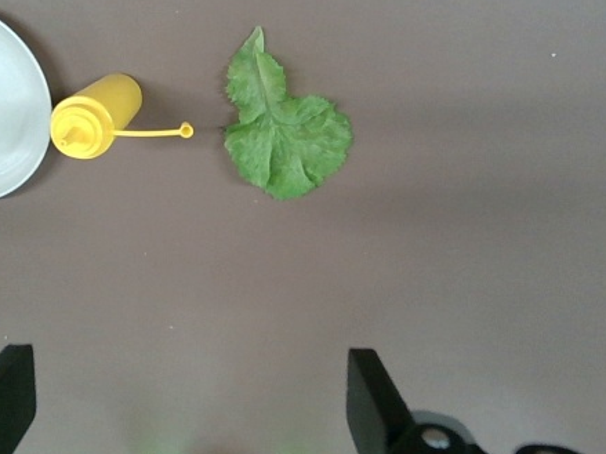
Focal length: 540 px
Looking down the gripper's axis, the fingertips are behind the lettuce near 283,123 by 14 in.
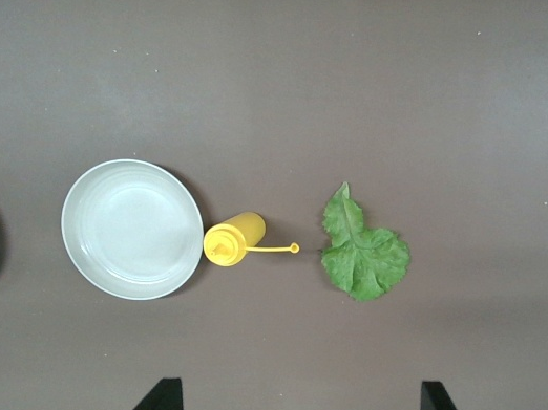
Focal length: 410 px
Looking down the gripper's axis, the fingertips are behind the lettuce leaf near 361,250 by 16 in.
